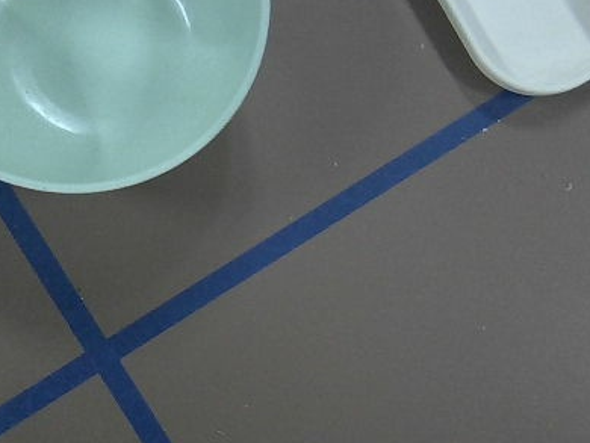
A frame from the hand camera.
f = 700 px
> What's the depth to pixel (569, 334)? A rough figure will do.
0.31 m
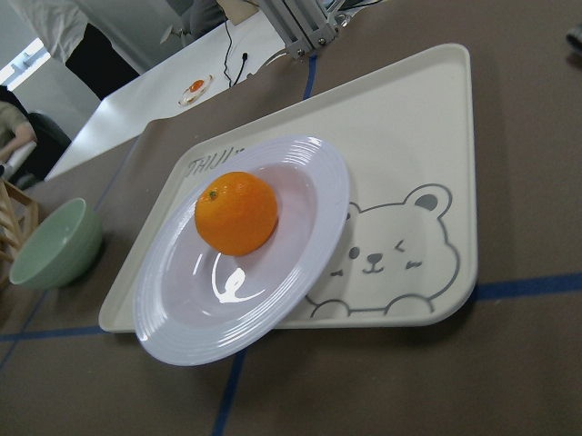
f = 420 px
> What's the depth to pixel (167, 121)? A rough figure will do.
0.72 m
